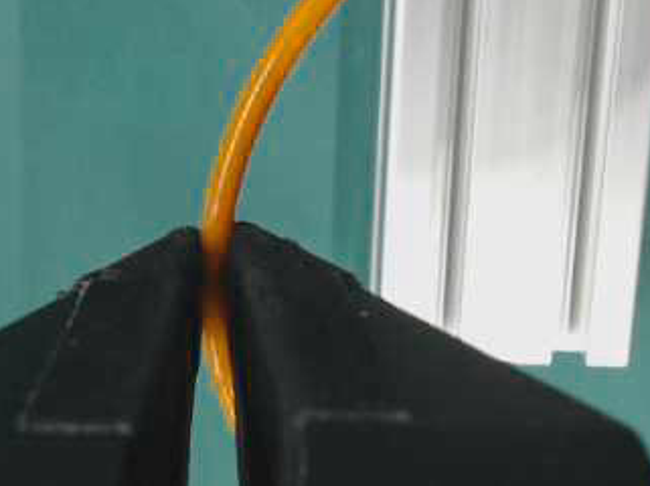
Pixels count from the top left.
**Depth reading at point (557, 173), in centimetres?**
32.0 centimetres

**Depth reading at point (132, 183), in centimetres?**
32.4 centimetres

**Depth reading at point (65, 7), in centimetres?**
31.1 centimetres

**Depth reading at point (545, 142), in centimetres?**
31.9 centimetres

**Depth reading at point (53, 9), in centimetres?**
31.1 centimetres

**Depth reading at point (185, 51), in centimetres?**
31.6 centimetres

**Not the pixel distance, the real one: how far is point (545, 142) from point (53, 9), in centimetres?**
12.2 centimetres

